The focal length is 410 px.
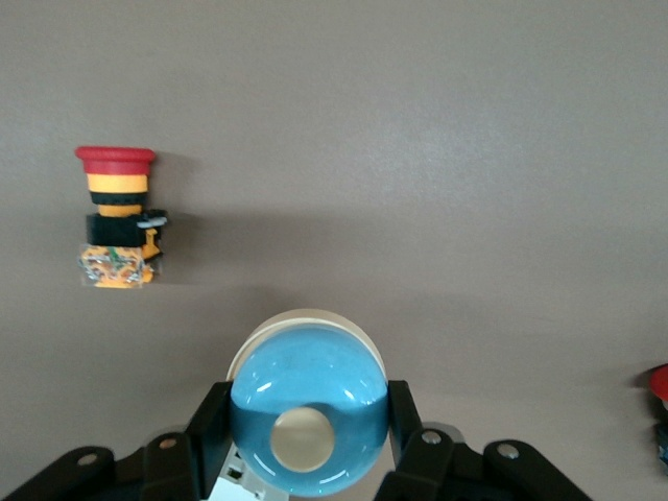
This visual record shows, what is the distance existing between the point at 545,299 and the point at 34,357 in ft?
1.067

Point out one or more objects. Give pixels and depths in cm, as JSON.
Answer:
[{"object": "blue bell", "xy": [309, 387], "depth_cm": 13.0}]

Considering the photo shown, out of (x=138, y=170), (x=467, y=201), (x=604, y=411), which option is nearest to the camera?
(x=138, y=170)

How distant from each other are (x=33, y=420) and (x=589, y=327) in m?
0.363

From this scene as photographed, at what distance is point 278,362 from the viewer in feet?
0.441

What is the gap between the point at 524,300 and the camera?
0.820 feet

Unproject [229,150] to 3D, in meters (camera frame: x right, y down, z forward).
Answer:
(-0.063, -0.060, 0.237)

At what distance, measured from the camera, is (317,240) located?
245 mm

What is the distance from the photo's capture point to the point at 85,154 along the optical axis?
0.680 feet

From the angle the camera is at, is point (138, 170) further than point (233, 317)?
No

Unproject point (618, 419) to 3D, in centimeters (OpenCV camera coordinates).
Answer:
(18.5, 10.9, 26.2)

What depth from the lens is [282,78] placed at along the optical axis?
0.230m

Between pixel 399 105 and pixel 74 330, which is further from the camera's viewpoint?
pixel 74 330

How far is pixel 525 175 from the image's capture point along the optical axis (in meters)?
0.238

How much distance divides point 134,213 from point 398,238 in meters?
0.151

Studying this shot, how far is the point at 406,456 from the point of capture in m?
0.106

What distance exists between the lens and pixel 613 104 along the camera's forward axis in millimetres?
232

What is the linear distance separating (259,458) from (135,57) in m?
0.222
